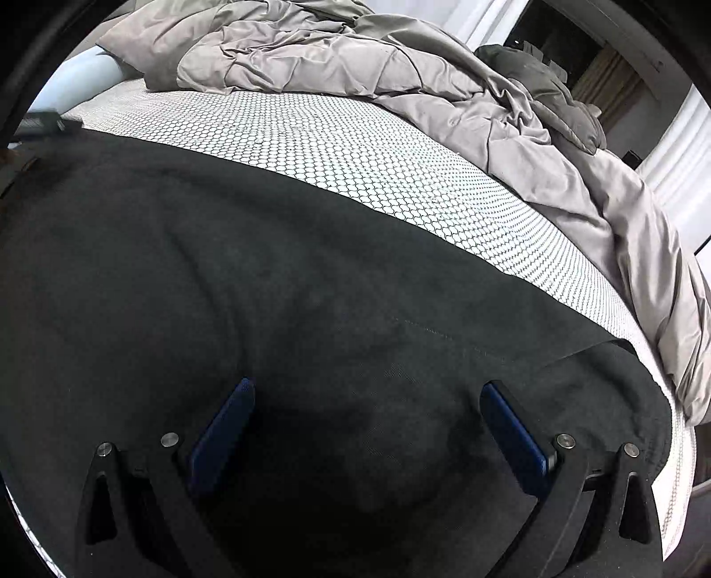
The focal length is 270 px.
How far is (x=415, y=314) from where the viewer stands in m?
0.161

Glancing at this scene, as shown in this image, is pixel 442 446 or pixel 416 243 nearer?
pixel 442 446

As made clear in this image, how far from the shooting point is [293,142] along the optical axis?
10.26 inches

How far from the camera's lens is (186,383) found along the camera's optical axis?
0.102 meters

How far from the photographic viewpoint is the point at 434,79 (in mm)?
380

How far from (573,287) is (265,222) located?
1.260ft

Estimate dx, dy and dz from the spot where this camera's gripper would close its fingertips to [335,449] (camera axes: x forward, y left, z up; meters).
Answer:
(-0.023, 0.013, -0.027)

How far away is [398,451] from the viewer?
11.0 cm

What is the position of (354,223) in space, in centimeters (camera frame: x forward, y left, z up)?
(18.3, 0.6, 5.5)

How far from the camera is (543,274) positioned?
27.7 centimetres

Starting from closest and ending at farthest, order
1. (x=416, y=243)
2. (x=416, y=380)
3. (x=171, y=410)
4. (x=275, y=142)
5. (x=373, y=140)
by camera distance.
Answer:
(x=171, y=410) < (x=416, y=380) < (x=416, y=243) < (x=275, y=142) < (x=373, y=140)

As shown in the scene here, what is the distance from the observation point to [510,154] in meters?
0.381

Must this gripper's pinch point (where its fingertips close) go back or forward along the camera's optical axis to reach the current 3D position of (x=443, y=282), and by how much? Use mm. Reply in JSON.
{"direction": "forward", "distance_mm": 51}

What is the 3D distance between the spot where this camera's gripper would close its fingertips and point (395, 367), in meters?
0.017

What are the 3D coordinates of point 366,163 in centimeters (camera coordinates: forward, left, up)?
(27.8, -0.4, 15.6)

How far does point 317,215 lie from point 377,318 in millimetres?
82

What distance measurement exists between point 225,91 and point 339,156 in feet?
0.948

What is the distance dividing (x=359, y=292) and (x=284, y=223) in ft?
0.224

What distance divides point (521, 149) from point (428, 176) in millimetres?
247

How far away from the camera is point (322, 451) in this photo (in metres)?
0.104

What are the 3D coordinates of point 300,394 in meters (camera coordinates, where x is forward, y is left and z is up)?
(0.117, 0.029, -0.041)

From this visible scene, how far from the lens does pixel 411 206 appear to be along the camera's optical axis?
0.250 metres

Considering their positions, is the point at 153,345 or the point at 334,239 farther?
the point at 334,239

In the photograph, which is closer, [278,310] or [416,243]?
[278,310]

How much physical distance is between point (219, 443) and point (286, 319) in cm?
7.4

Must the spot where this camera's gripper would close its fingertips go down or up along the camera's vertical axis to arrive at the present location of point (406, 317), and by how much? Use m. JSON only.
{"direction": "up", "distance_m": 0.028}

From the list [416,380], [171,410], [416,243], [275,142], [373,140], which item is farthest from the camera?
[373,140]
